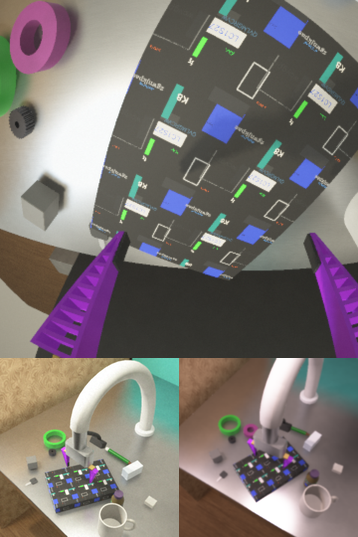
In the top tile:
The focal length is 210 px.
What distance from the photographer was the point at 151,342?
0.440 m

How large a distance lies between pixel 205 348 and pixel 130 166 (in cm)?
51.6

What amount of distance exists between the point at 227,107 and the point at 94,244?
254mm

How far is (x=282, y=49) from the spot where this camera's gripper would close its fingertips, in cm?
11.8

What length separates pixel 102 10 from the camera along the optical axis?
12.6cm

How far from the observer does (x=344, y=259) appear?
0.230 metres

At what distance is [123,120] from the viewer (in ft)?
0.457

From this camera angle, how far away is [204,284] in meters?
0.587

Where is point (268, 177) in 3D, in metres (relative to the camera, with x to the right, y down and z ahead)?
(0.065, -0.001, 0.144)

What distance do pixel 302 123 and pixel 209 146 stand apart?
0.065 m

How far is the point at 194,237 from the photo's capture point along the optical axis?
0.618 feet

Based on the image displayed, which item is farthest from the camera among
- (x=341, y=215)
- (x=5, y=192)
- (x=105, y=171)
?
(x=5, y=192)

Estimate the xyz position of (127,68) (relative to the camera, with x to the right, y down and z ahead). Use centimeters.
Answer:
(-4.4, -8.5, 15.1)

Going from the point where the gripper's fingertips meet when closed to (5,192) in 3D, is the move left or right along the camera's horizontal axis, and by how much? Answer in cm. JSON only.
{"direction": "left", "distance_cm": 30.2}

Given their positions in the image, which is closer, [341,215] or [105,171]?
[105,171]

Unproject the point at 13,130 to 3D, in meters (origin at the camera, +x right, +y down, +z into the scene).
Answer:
(-0.186, -0.051, 0.183)

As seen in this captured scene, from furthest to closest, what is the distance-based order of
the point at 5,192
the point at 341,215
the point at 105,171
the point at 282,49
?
the point at 5,192
the point at 341,215
the point at 105,171
the point at 282,49

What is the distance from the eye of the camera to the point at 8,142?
8.33 inches

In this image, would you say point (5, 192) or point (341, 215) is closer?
point (341, 215)

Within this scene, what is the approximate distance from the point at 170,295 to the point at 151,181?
526mm

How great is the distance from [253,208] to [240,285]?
52.2 centimetres

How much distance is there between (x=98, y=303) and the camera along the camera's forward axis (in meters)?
0.083

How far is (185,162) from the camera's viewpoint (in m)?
0.149

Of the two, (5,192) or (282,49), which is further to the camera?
(5,192)

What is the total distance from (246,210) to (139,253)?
0.169 meters

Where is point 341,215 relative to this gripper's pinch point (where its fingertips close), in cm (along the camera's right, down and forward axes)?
(16.3, 0.9, 7.7)
